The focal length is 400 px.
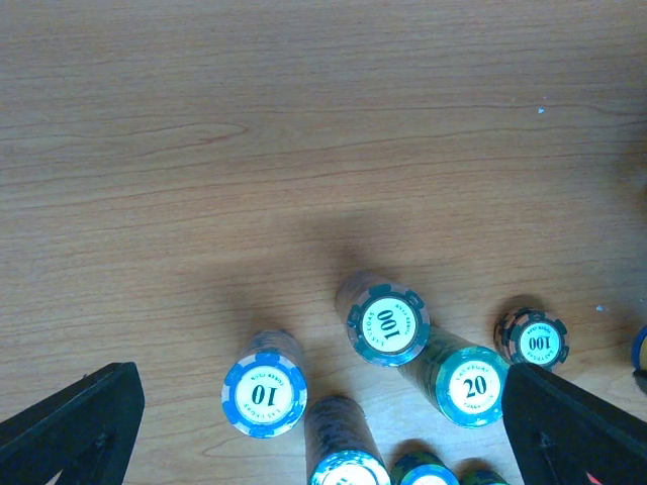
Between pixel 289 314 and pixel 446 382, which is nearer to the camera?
pixel 446 382

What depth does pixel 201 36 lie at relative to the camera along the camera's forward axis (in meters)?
0.255

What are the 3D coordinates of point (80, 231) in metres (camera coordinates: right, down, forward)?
(-0.150, -0.008, 0.246)

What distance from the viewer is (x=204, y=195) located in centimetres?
25.2

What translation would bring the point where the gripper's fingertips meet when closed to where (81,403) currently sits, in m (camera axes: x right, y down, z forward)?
(-0.045, -0.005, -0.023)

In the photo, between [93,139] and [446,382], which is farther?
[93,139]

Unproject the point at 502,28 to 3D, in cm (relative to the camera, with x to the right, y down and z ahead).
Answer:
(12.5, -14.7, 26.7)

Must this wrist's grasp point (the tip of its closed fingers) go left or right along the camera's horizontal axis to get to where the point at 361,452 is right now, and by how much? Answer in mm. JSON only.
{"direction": "right", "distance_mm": 19}

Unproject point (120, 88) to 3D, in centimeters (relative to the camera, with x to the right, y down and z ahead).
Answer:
(-12.7, -10.0, 25.1)

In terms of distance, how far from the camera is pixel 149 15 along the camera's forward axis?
25.3 centimetres

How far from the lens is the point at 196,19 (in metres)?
0.255

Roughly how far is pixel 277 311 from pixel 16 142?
0.195 m

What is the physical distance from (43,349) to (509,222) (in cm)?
30.9

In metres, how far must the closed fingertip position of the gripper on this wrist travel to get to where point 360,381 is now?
0.170

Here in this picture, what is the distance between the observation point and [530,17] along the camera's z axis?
26.8cm

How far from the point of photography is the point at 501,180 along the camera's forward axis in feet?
0.866

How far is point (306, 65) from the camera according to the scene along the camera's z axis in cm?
25.8

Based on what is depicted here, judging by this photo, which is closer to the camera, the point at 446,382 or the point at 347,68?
the point at 446,382

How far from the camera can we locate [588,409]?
0.067 meters

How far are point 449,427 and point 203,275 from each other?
188 millimetres

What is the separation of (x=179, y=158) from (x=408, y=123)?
5.94 inches

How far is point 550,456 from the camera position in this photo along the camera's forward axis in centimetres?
8.0

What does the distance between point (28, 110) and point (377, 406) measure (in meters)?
0.291

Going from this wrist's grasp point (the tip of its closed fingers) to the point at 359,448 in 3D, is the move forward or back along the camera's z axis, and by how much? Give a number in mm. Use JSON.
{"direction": "forward", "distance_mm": 93}

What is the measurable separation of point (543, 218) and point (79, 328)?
1.016 feet
